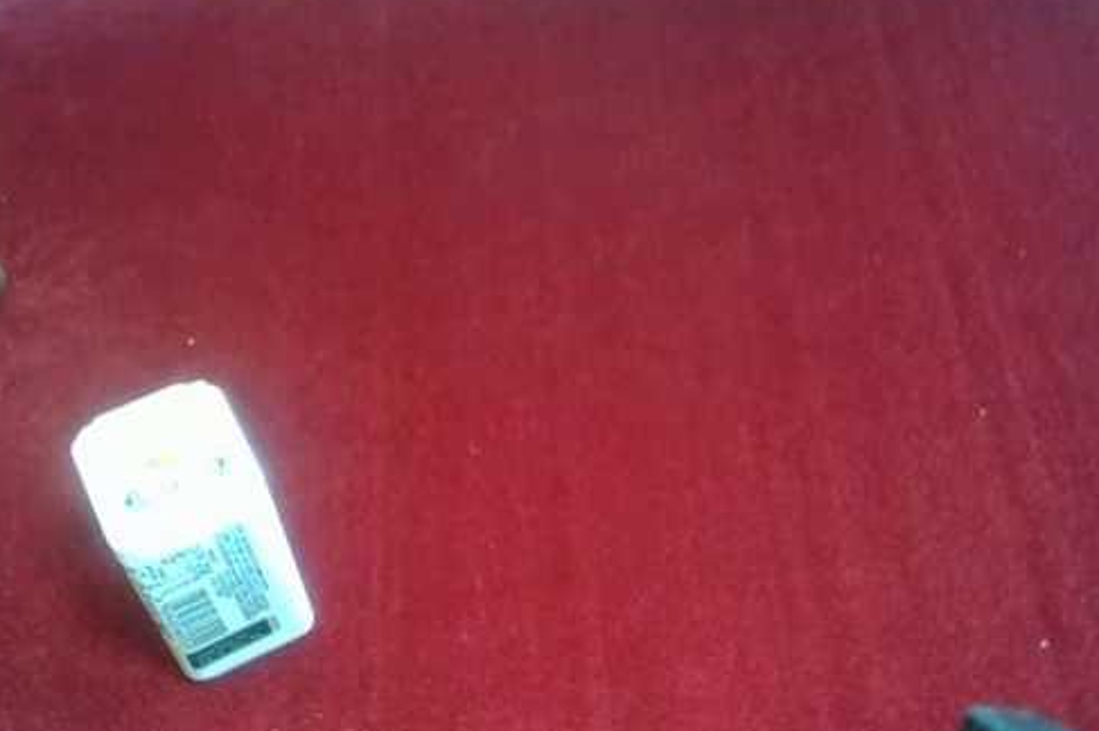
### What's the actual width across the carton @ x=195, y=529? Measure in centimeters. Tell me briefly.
About 4.1 cm, judging by the image.

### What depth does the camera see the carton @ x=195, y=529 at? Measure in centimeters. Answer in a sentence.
I'd estimate 34.3 cm.

